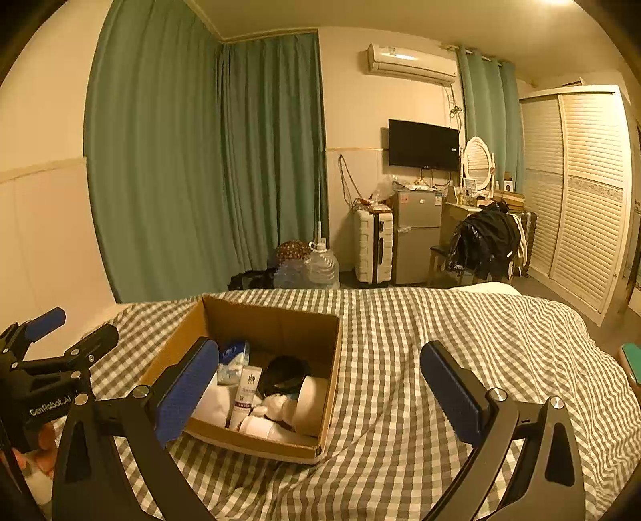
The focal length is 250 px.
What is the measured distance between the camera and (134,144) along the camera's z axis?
2.541 ft

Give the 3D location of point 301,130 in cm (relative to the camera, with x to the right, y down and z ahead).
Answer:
(-13.4, -114.5, 181.8)

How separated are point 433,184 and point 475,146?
60.1cm

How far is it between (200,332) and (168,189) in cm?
116.1

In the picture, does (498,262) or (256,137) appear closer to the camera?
(498,262)

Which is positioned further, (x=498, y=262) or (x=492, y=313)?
(x=498, y=262)

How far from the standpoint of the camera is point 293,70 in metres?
1.576

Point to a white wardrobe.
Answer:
(576, 192)

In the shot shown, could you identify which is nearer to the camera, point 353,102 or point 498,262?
point 498,262

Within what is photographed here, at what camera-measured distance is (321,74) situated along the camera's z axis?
1652mm

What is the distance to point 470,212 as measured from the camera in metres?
1.575

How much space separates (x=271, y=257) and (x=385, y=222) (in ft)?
3.562

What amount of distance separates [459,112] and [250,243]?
2.354 m

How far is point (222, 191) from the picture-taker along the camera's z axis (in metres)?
1.938

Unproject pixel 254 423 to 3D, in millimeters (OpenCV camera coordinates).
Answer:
(-75, 181, 244)

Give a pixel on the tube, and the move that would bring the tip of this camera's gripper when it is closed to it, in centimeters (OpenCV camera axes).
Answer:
(246,394), offset (-8.9, 11.9, 14.2)

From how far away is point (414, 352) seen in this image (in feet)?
1.198

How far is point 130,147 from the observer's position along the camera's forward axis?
75.4 cm

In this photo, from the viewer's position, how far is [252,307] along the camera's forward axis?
13.01 inches
